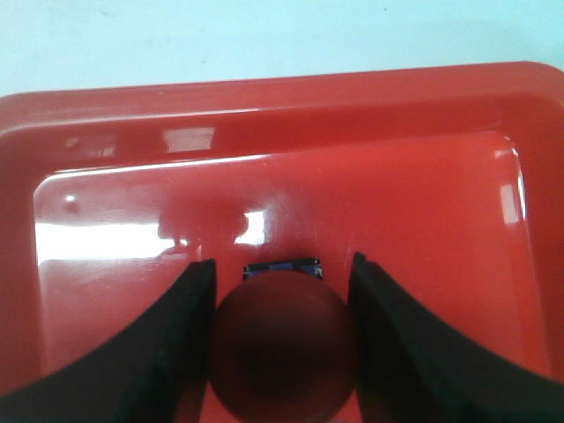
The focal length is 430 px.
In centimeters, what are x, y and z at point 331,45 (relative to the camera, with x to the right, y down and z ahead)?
(2.3, -6.9, 20.3)

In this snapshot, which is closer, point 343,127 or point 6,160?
point 6,160

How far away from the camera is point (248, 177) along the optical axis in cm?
19.0

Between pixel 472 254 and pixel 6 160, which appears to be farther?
pixel 472 254

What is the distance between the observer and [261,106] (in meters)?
0.166

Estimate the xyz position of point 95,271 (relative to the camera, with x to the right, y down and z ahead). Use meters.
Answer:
(-0.076, 0.033, 0.177)

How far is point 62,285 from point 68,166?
1.89 inches

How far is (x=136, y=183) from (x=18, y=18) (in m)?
0.085

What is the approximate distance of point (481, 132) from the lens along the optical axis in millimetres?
209

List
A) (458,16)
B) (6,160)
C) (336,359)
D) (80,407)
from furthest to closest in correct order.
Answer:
(458,16), (6,160), (336,359), (80,407)

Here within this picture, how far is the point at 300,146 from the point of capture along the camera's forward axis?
19.2 cm

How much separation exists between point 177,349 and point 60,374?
0.021m

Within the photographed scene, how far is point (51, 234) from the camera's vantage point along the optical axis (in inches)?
6.91

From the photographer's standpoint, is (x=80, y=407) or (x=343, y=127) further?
(x=343, y=127)

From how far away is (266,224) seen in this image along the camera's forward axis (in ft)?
0.622

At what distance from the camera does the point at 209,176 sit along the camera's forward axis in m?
0.187

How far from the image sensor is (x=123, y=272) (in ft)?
0.586

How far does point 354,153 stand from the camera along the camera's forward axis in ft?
0.652

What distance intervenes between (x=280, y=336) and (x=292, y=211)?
9.3cm

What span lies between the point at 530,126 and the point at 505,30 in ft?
0.175

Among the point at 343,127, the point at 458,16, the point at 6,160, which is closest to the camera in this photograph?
the point at 6,160

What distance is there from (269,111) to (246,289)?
8.1 cm

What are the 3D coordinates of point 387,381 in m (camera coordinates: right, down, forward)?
(0.021, 0.039, 0.089)
